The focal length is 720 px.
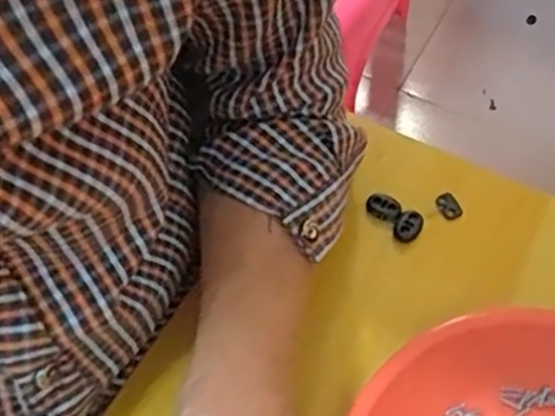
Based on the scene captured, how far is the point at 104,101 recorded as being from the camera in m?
0.234

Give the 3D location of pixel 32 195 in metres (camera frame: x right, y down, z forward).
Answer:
(-0.077, -0.005, 0.246)

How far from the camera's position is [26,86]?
0.214m

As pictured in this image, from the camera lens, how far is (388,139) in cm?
46.4

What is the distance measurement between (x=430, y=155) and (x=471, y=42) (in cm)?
75.7

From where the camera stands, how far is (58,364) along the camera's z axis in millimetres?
339

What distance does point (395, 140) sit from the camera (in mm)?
463

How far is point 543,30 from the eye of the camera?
1141 mm

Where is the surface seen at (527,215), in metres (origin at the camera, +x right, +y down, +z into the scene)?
(0.158, 0.005, 0.433)

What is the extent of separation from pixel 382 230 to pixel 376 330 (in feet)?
0.212

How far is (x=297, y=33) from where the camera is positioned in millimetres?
330

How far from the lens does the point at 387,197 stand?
0.437 metres

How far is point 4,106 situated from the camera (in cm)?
21.0

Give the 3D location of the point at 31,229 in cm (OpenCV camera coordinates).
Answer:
(-7.8, 0.6, 25.3)
